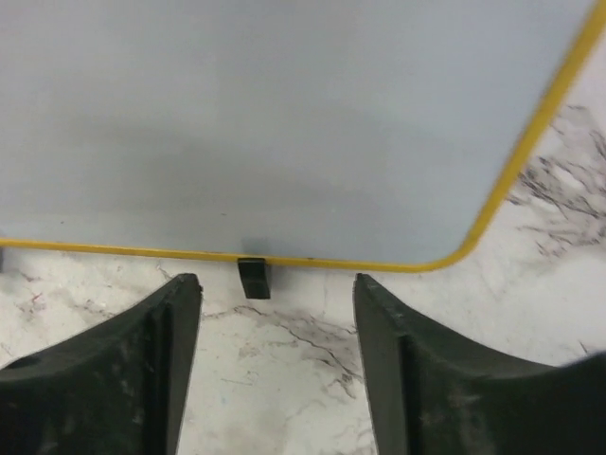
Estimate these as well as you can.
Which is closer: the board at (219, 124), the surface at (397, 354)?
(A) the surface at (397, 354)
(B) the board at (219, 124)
(A) the surface at (397, 354)

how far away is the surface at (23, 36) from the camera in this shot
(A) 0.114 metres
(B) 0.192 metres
(A) 0.114 metres

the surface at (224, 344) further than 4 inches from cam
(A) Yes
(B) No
(A) Yes

